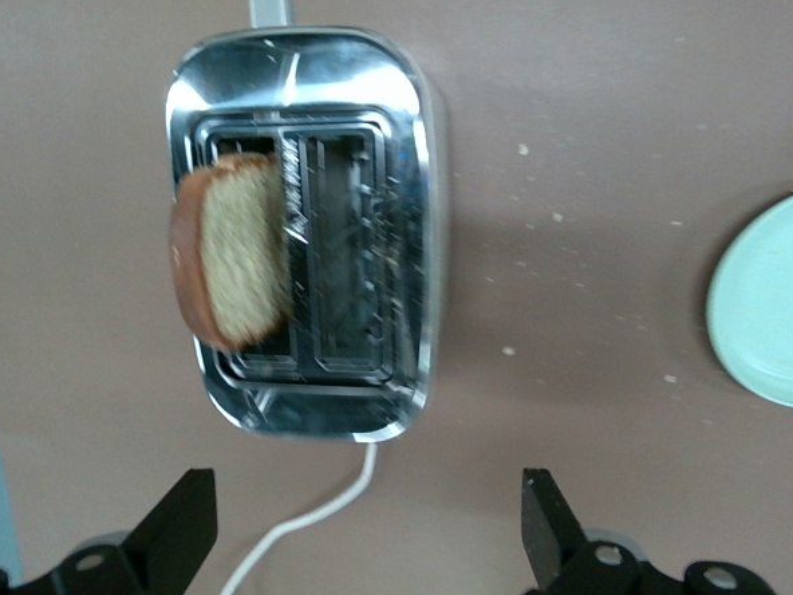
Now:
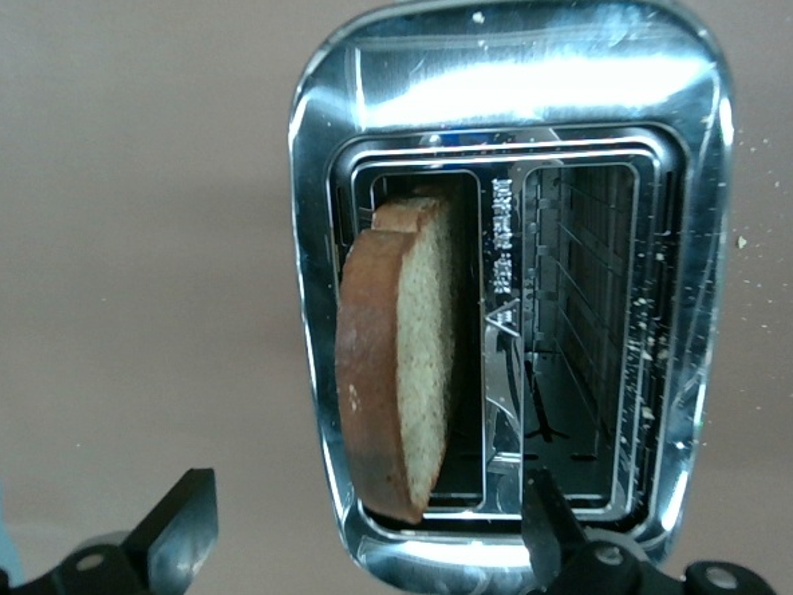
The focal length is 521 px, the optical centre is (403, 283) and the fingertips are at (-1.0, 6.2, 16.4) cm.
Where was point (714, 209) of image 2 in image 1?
[413, 162]
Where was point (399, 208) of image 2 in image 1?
[228, 156]
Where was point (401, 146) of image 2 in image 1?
[231, 119]
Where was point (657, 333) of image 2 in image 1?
[394, 244]
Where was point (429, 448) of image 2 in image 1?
[244, 309]
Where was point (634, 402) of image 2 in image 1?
[383, 292]
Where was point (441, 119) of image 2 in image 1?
[252, 103]
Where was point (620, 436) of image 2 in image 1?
[378, 315]
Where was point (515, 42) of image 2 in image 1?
[290, 58]
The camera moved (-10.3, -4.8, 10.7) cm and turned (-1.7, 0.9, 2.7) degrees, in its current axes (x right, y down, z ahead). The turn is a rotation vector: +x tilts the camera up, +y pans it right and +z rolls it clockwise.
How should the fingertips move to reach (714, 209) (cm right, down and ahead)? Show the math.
Match in image 1: (413, 162)
Lens distortion: small
Corrected for the turn = (413, 162) rotated by (1.7, -0.9, -2.7) degrees = (399, 145)
Disparity in x = 399 - 714 = -315 px
Pixels from centre = 399 - 403 = -4 px
Depth = (focal length * move right - pixels from centre * move ahead) / disparity = (521 * (-10.3) - (-4) * 10.7) / (-315) = (-5366.3 - (-42.8)) / (-315) = -5323.5 / (-315) = 16.9 cm
Right of the camera = (x - centre x) * depth / focal length = (714 - 403) * 16.9 / 521 = 10.1 cm
Down from the camera = (y - centre y) * depth / focal length = (209 - 283) * 16.9 / 521 = -2.4 cm
Offset = (right, down, depth) - fingertips = (10.1, -2.4, 16.9) - (-1.0, 6.2, 16.4) = (11.1, -8.6, 0.5) cm
If I closed now, would that point be between the fingertips? no
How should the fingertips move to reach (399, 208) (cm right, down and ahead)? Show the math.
Match in image 1: (228, 156)
Lens distortion: small
Corrected for the turn = (228, 156) rotated by (1.7, -0.9, -2.7) degrees = (211, 147)
Disparity in x = 211 - 399 = -188 px
Pixels from centre = 211 - 403 = -192 px
Depth = (focal length * move right - pixels from centre * move ahead) / disparity = (521 * (-10.3) - (-192) * 10.7) / (-188) = (-5366.3 - (-2054.4)) / (-188) = -3311.9 / (-188) = 17.6 cm
Right of the camera = (x - centre x) * depth / focal length = (399 - 403) * 17.6 / 521 = -0.1 cm
Down from the camera = (y - centre y) * depth / focal length = (208 - 283) * 17.6 / 521 = -2.5 cm
Offset = (right, down, depth) - fingertips = (-0.1, -2.5, 17.6) - (-1.0, 6.2, 16.4) = (0.9, -8.7, 1.2) cm
If I closed now, would that point be between the fingertips? no
